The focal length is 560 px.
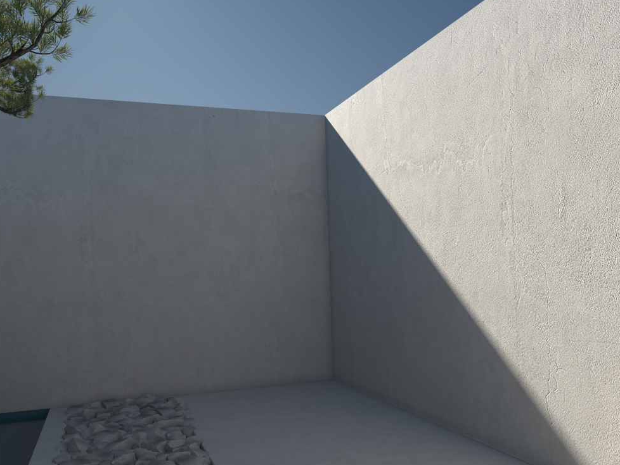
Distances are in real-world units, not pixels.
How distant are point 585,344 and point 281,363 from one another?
3354mm

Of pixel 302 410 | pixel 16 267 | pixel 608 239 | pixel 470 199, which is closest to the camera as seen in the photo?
pixel 608 239

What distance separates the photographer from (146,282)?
519 centimetres

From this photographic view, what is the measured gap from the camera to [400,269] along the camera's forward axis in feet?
14.7

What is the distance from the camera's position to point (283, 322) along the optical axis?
562 centimetres

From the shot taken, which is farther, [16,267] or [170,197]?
[170,197]

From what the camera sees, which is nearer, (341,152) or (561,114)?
(561,114)

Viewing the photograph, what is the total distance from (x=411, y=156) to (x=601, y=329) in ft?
6.74

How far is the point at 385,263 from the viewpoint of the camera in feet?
15.5

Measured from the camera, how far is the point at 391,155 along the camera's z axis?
182 inches

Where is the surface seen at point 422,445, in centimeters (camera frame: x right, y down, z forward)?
(72, 136, 349)

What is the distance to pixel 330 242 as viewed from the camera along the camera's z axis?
19.1 feet

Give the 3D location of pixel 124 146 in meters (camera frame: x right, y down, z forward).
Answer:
(-1.71, -0.79, 5.22)

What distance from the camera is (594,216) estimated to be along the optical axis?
2.74 m

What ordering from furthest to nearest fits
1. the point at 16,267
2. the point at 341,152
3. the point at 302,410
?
the point at 341,152 > the point at 16,267 > the point at 302,410

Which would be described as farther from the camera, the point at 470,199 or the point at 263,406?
the point at 263,406

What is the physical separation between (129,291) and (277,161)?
1.93 m

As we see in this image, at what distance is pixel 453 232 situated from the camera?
3816 millimetres

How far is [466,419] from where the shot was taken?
365cm

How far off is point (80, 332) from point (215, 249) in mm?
1440

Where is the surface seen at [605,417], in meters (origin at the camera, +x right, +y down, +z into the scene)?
(1.42, 0.89, 2.65)

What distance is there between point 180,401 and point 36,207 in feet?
6.94

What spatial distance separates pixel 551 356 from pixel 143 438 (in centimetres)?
270
